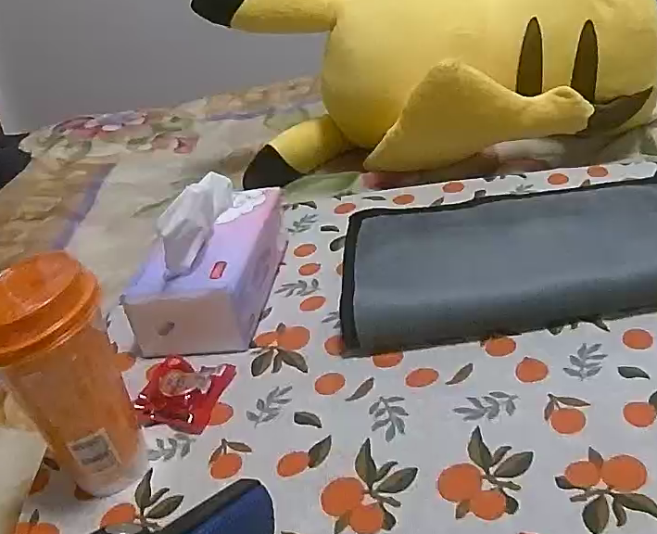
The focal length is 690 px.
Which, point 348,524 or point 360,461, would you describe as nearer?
point 348,524

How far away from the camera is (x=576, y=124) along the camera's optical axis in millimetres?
672

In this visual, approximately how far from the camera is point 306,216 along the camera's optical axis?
0.663 meters

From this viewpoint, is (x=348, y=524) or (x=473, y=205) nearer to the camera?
(x=348, y=524)

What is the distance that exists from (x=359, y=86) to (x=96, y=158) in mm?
419

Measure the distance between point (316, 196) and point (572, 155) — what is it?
0.928ft

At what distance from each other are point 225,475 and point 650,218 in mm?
384

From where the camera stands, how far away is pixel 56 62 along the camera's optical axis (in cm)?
182.0

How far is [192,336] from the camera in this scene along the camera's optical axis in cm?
49.4

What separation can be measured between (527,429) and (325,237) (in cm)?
29.3

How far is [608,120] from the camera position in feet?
2.252

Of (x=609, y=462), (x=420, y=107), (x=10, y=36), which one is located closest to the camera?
(x=609, y=462)

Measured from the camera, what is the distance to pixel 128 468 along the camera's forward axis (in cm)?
39.9

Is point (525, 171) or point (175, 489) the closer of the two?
point (175, 489)

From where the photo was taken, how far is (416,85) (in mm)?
638

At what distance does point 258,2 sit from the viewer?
0.703 metres

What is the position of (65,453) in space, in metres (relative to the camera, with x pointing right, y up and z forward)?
(-0.161, -0.104, 0.380)

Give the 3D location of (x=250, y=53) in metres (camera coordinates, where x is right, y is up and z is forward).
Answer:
(-0.226, 0.566, 1.785)

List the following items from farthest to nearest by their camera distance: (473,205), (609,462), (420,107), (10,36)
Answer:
1. (10,36)
2. (420,107)
3. (473,205)
4. (609,462)

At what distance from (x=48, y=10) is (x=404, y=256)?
1.648m

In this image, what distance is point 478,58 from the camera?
682mm

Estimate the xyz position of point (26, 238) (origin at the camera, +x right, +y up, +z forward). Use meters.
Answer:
(-0.352, 0.038, 0.742)

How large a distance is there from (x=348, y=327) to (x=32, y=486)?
0.801 ft
